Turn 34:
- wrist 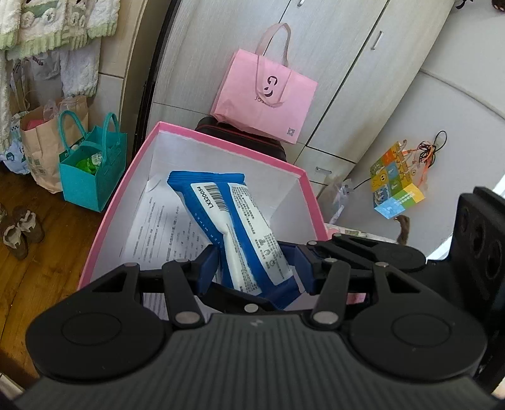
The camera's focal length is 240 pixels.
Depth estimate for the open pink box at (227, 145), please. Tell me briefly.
Somewhere near 28.5 centimeters.
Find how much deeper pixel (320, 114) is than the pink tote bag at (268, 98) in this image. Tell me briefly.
Around 19.5 centimeters, I think.
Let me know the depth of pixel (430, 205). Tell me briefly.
It's about 71.0 centimeters away.
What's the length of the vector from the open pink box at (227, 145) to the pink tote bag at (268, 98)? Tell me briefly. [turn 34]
Close to 55.6 centimeters.
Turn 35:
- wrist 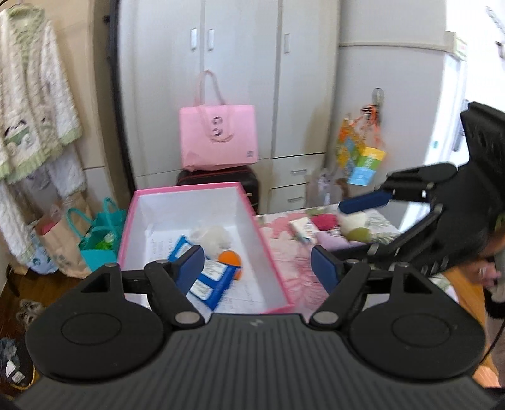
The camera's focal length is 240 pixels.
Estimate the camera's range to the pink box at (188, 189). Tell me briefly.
Maybe 44.0 centimeters.
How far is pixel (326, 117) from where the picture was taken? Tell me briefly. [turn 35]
The depth is 121.7 centimeters.
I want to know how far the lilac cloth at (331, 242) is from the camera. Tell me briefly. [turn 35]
Depth: 41.8 centimeters.
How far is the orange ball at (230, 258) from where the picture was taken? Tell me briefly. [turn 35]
It's 38.3 centimeters away.
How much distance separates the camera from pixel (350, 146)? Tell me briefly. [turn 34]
The depth is 110.2 centimeters.
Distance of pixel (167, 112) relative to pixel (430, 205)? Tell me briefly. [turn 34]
I get 108.5 centimeters.
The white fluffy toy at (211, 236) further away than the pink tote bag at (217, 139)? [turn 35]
No.
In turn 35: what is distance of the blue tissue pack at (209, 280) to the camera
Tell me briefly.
I'd estimate 34.6 centimeters.
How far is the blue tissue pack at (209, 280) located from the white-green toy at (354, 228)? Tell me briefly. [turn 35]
Straight line: 30.9 centimeters.
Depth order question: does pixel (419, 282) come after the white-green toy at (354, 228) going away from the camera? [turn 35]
No.
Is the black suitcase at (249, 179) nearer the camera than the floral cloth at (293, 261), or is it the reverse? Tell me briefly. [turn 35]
I'd say the floral cloth.
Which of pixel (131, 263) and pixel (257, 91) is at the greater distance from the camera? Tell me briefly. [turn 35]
pixel (257, 91)
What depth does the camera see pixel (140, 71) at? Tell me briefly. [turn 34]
It's about 90.3 centimeters away.
